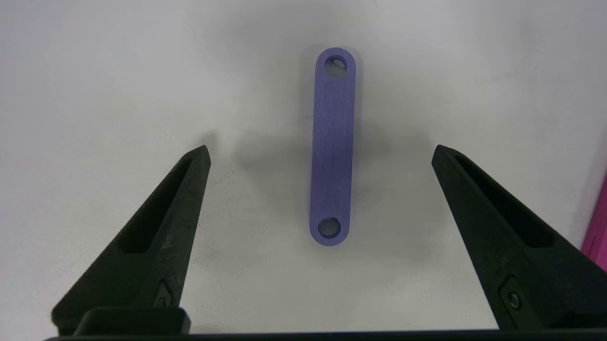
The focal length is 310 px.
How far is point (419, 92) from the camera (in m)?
0.143
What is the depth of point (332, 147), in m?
0.137
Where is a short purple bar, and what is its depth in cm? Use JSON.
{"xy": [334, 86], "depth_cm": 13.6}
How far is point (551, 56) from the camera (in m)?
0.142
